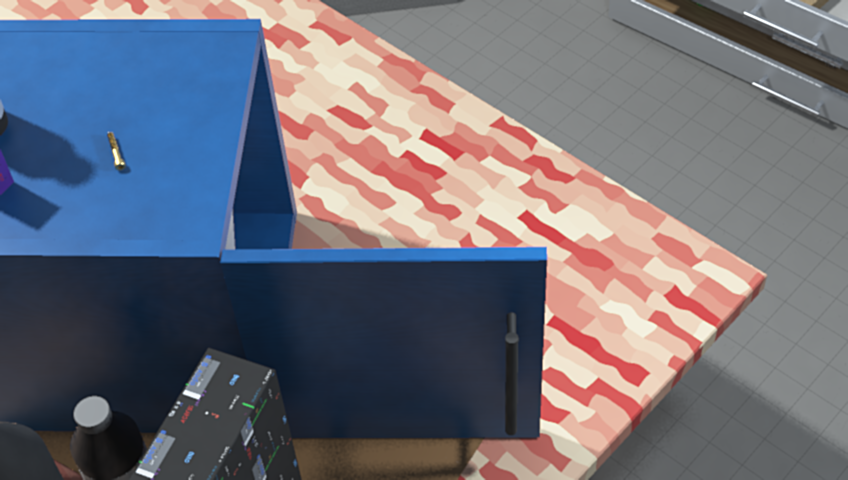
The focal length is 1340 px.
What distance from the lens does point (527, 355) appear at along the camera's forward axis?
1199mm

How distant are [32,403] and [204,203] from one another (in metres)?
0.316

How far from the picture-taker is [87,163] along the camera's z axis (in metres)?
1.177

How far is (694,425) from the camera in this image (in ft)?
6.707

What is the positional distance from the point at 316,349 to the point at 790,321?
1174 mm

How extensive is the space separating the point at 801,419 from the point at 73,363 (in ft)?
3.976

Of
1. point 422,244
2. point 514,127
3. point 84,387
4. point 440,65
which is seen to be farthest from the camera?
point 440,65

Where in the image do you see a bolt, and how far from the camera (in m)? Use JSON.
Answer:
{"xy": [115, 151], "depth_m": 1.174}

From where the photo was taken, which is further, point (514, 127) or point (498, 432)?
point (514, 127)

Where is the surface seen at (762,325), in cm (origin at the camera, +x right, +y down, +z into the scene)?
(54.2, 13.7, 215.2)

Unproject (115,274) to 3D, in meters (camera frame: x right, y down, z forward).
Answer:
(-0.260, 0.029, 1.131)

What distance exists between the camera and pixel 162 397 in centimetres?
128.5

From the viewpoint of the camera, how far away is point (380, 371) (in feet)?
4.021

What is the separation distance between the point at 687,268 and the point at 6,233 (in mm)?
704

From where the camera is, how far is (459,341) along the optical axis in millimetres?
1184

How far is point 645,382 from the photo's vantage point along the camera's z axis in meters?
1.351

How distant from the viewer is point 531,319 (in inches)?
45.48

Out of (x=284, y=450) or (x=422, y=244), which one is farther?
(x=422, y=244)
